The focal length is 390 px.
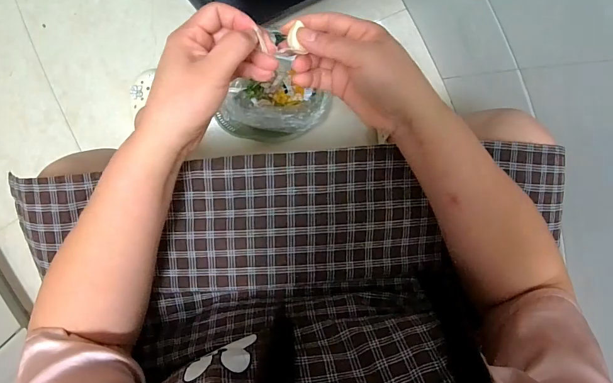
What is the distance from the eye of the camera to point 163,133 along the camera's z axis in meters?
0.26

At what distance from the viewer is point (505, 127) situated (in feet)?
1.23

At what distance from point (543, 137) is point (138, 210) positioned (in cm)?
39.3

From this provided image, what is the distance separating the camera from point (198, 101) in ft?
0.83

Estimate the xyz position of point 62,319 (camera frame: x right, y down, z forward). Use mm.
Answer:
(-196, 111, 260)

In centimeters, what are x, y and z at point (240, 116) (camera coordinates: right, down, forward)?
(-11.9, -13.8, 69.0)

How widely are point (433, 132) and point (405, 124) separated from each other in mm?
24

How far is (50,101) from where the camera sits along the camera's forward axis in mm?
732

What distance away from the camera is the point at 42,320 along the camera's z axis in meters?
0.26

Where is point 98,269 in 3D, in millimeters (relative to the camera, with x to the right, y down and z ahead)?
(-158, 63, 263)

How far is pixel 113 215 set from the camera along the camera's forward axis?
0.26 metres

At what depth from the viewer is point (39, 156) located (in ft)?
2.48

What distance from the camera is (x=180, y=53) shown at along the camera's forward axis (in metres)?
0.26

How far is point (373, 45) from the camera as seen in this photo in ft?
0.90
